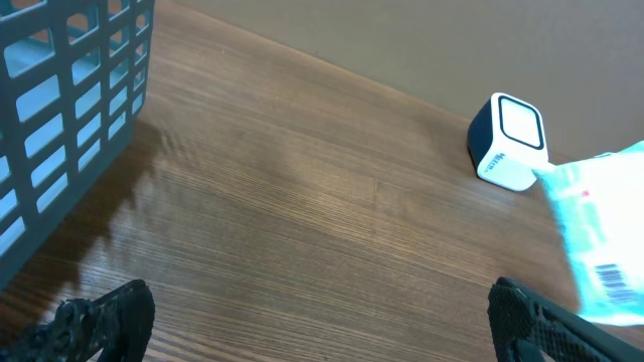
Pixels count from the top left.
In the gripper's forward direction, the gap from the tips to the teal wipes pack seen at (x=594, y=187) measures 5 inches.
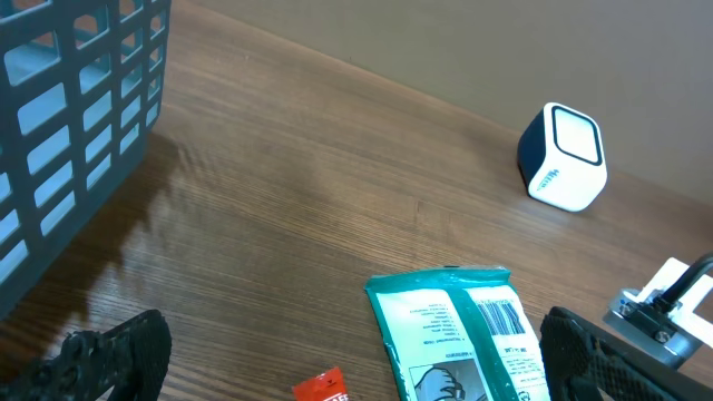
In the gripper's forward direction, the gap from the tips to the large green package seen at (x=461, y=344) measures 5 inches.
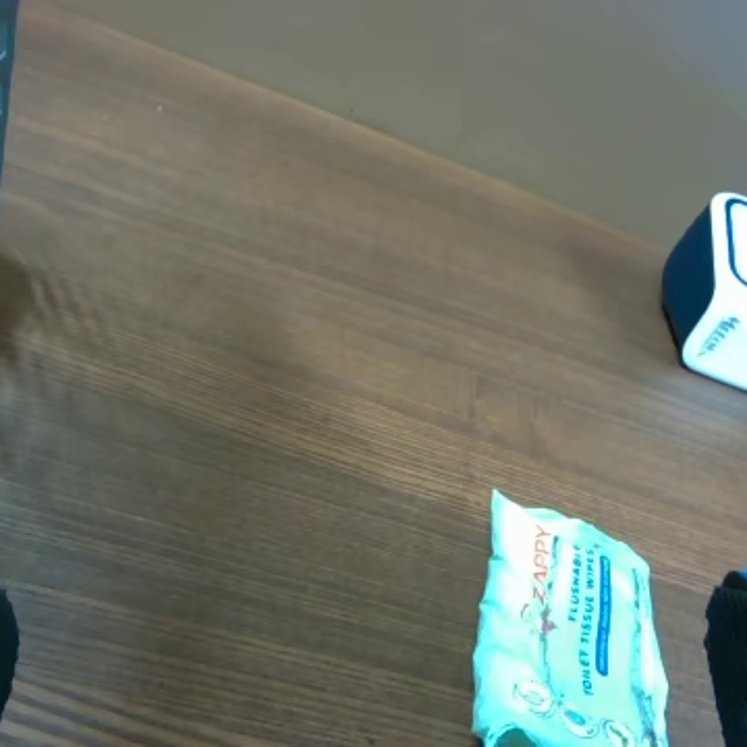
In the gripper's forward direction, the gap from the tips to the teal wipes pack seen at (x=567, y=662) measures 4 inches.
